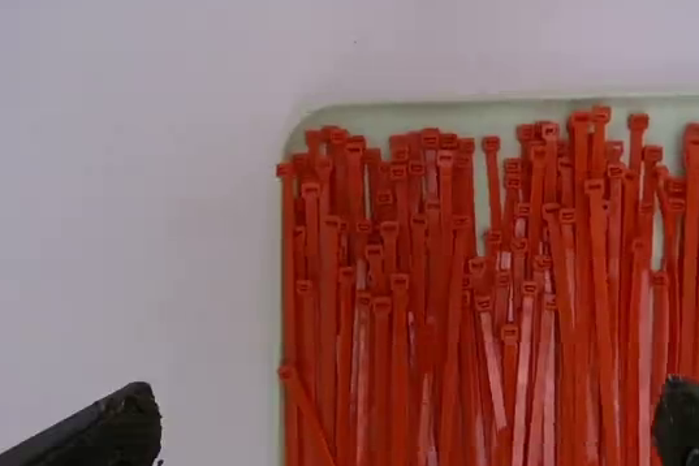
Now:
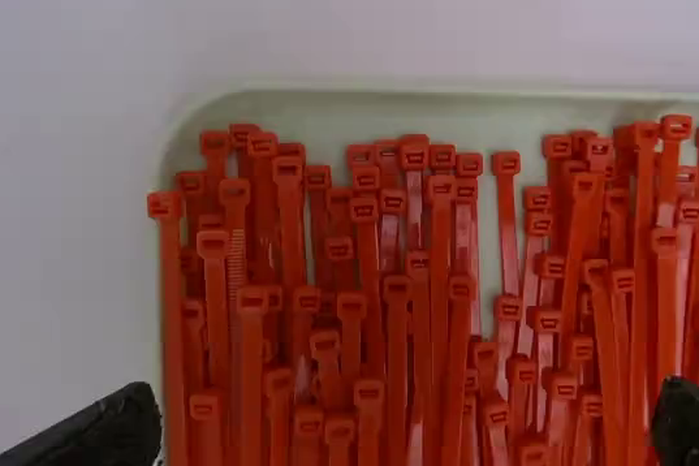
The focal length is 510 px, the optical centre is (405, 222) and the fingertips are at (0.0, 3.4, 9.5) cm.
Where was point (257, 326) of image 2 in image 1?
[334, 239]
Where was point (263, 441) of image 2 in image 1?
[337, 312]
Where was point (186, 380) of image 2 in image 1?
[295, 271]
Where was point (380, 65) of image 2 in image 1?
[411, 86]
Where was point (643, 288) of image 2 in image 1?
[583, 221]
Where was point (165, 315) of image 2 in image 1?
[284, 235]
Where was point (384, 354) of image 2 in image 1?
[410, 261]
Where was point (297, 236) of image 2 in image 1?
[359, 189]
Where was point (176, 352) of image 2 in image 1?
[289, 256]
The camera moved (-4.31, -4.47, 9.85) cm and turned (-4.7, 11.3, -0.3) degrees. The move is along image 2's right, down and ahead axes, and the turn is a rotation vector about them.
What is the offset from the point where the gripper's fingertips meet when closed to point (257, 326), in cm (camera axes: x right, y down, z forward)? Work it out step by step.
Same point in image 1: (334, 239)
Lens distortion: small
Corrected for the turn = (334, 239) rotated by (4.7, -11.3, 0.3) degrees = (227, 196)
Parallax in y = 196 - 326 = -130 px
Pixels from centre = 196 - 222 = -26 px
Depth = (focal length * move down - pixels from centre * move ahead) / parallax = (510 * (-4.47) - (-26) * 9.85) / (-130) = (-2279.7 - (-256.1)) / (-130) = -2023.6 / (-130) = 15.6 cm
Right of the camera = (x - centre x) * depth / focal length = (257 - 405) * 15.6 / 510 = -4.5 cm
Down from the camera = (y - centre y) * depth / focal length = (326 - 222) * 15.6 / 510 = 3.2 cm
From the fingertips = (right, down, depth) - fingertips = (-4.5, 3.2, 15.6) - (0.0, 3.4, 9.5) = (-4.5, -0.2, 6.1) cm
Between the fingers? no
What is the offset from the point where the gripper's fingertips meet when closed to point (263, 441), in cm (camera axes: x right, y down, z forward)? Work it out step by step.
Same point in image 1: (337, 312)
Lens distortion: small
Corrected for the turn = (337, 312) rotated by (4.7, -11.3, 0.3) degrees = (231, 272)
Parallax in y = 272 - 441 = -169 px
Pixels from centre = 272 - 222 = 50 px
Depth = (focal length * move down - pixels from centre * move ahead) / parallax = (510 * (-4.47) - 50 * 9.85) / (-169) = (-2279.7 - 492.5) / (-169) = -2772.2 / (-169) = 16.4 cm
Right of the camera = (x - centre x) * depth / focal length = (263 - 405) * 16.4 / 510 = -4.6 cm
Down from the camera = (y - centre y) * depth / focal length = (441 - 222) * 16.4 / 510 = 7.0 cm
From the fingertips = (right, down, depth) - fingertips = (-4.6, 7.0, 16.4) - (0.0, 3.4, 9.5) = (-4.6, 3.6, 6.9) cm
Between the fingers? no
